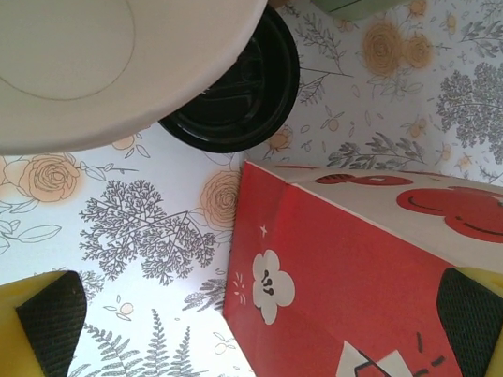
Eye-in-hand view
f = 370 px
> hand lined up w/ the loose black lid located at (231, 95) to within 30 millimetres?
yes
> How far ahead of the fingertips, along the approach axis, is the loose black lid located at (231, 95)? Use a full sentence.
The approach-axis offset between the TCP and the loose black lid located at (231, 95) is 143 millimetres.
